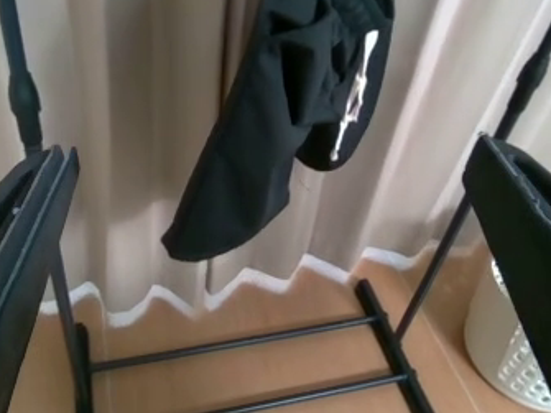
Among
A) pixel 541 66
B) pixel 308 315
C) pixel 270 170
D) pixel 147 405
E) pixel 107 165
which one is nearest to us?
pixel 270 170

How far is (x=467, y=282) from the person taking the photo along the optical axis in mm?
1633

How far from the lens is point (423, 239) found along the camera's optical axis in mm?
1587

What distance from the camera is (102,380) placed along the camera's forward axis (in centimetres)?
126.4

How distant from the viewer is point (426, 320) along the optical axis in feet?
4.971

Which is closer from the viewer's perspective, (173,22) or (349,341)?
(173,22)

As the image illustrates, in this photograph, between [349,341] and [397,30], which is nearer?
[397,30]

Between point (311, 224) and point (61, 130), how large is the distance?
71.2 centimetres

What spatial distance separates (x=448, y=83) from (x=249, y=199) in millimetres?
758

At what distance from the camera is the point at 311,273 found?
1588 mm

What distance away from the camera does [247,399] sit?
50.50 inches

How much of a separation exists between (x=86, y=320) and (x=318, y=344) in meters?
0.604

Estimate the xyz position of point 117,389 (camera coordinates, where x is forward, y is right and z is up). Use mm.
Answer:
(1255, -374, -430)

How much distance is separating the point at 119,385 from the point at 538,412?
1006 mm

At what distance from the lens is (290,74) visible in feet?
1.762

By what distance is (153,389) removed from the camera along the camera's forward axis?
1267 mm

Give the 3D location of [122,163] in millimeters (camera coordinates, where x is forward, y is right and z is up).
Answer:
(1066, -312, 87)

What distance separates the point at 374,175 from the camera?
51.51 inches

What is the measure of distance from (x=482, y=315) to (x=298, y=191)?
53.7 centimetres

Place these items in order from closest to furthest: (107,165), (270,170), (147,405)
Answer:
(270,170) → (107,165) → (147,405)

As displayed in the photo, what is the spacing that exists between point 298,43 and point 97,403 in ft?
3.420

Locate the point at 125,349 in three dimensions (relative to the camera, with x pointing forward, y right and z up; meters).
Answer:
(1.330, -0.377, -0.357)
